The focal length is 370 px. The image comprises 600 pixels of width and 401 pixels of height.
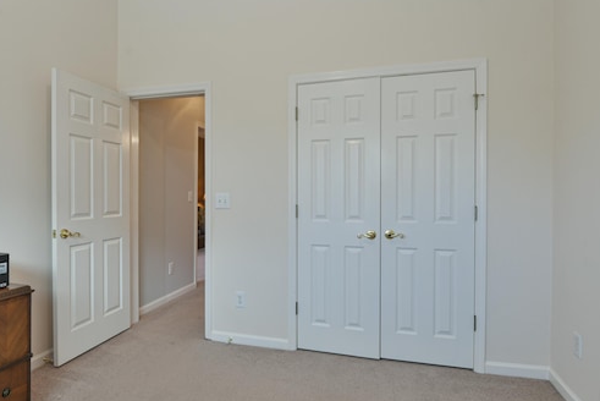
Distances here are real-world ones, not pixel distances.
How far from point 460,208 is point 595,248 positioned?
0.75 meters

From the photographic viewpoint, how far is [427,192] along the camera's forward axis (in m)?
2.60

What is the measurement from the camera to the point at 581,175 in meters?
2.11

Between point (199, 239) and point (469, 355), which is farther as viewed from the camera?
point (199, 239)

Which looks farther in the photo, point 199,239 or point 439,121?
point 199,239

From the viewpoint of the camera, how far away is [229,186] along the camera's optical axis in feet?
9.59

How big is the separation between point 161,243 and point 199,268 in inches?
85.1

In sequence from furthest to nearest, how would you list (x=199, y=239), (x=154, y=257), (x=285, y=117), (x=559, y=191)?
1. (x=199, y=239)
2. (x=154, y=257)
3. (x=285, y=117)
4. (x=559, y=191)

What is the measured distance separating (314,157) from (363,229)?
634 millimetres

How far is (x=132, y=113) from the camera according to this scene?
3220mm

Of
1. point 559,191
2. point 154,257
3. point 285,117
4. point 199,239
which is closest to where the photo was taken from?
point 559,191

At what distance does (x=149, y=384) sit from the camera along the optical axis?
221 centimetres

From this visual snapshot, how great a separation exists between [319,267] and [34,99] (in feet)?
7.49

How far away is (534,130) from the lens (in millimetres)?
2468

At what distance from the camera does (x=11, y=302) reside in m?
1.76

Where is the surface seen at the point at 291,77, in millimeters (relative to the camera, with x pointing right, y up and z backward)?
(-71, 917, -2797)

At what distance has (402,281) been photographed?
265cm

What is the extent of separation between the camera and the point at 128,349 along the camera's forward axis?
2709mm

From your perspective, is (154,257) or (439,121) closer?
(439,121)

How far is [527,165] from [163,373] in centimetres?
269

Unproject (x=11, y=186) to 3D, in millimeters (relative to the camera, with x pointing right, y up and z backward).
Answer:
(-1840, 90, -2261)

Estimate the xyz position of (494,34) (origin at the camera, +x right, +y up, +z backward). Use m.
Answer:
(1.25, 1.07, -2.52)

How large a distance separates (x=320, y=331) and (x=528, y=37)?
7.90ft
